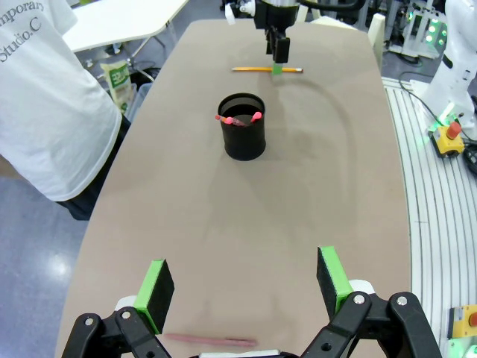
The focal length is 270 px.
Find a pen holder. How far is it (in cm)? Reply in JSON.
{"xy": [243, 136], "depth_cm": 45.6}
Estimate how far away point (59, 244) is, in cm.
146.0
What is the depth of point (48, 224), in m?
1.531
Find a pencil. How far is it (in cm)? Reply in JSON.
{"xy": [266, 69], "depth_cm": 64.7}
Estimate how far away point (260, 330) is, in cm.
37.0
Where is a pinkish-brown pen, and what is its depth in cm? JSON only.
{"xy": [210, 341], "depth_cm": 36.3}
